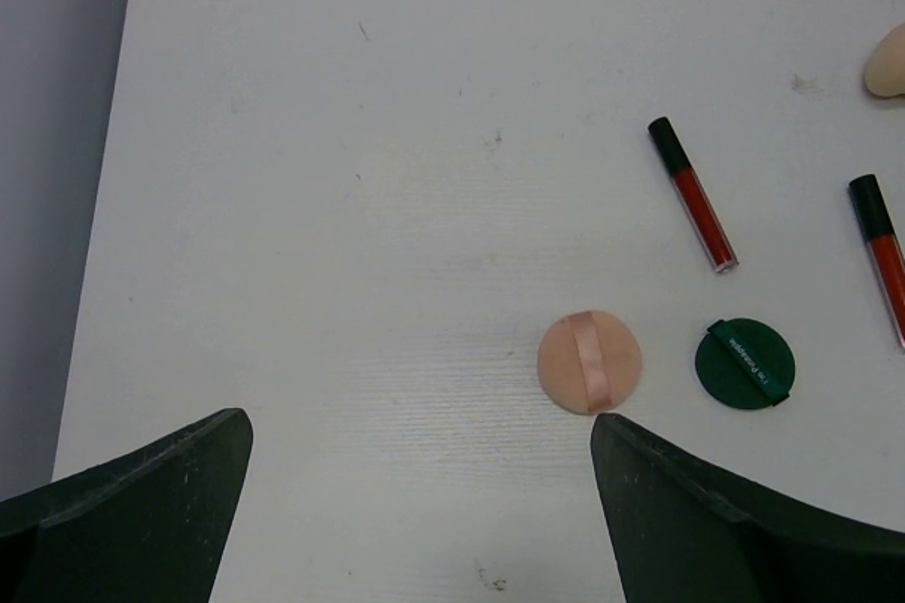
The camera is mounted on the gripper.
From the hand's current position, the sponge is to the right.
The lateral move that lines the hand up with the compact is 0.087 meters right.
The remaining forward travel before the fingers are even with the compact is 0.124 meters.
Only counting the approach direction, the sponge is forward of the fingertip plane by 0.254 meters.
